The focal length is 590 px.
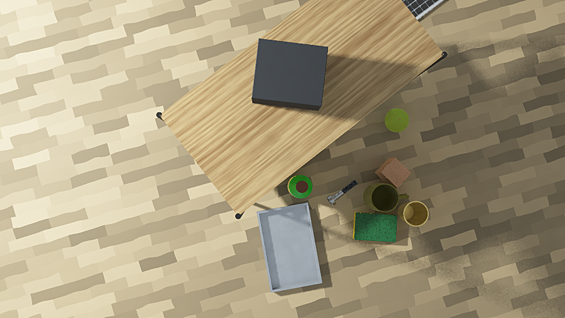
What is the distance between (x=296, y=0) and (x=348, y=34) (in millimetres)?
732

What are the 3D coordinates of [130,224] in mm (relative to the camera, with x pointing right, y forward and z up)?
(-407, 1584, -177)

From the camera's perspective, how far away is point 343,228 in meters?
1.602

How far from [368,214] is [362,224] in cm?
3.1

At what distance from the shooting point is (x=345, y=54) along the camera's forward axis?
36.70 inches

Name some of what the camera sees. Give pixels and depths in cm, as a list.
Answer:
- mug (382, 197): 160.5 cm
- sponge (374, 227): 157.1 cm
- tray (289, 247): 159.2 cm
- bottle (299, 186): 143.9 cm

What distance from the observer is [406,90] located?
1.623 m

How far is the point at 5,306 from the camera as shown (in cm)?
156.5

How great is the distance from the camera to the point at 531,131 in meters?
1.630

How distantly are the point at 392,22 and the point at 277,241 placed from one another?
0.812 meters

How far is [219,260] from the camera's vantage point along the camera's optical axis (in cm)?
158.8

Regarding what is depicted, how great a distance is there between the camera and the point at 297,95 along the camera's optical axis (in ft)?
2.854

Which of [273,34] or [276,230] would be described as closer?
[273,34]

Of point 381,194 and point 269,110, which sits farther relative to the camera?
point 381,194

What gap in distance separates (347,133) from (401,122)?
150 mm

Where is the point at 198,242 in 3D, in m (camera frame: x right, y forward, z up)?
(-0.226, 1.588, -0.225)

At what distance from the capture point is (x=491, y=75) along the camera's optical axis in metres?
1.632
